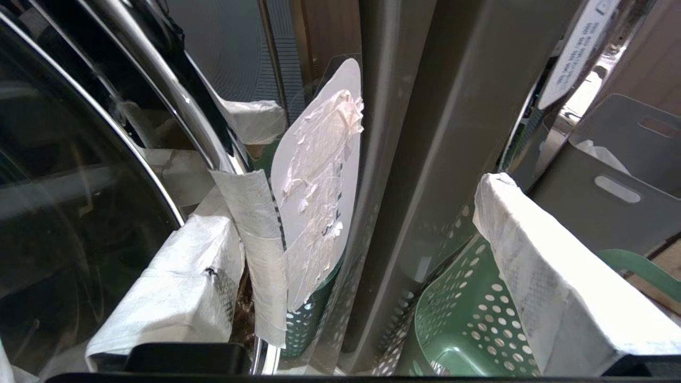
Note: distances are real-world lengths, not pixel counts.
Query: What distance separates the spot at <461, 308> from the spot at <455, 340>?
Result: 2.7 inches
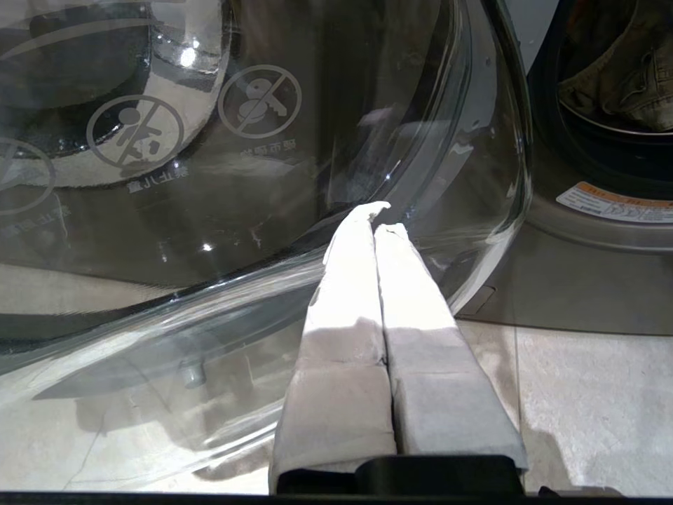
Query: What distance separates the spot at <601, 191> from the spot at <612, 285>?
Result: 7.5 inches
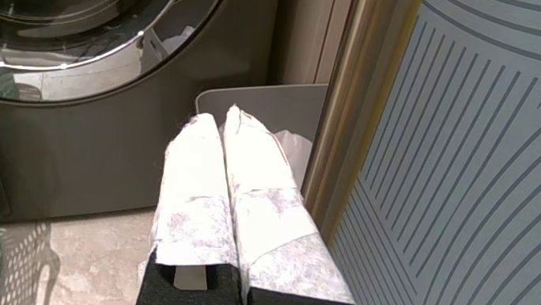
Query: What distance separates the spot at <433, 101> from the spot at <421, 82>?
Result: 0.6 inches
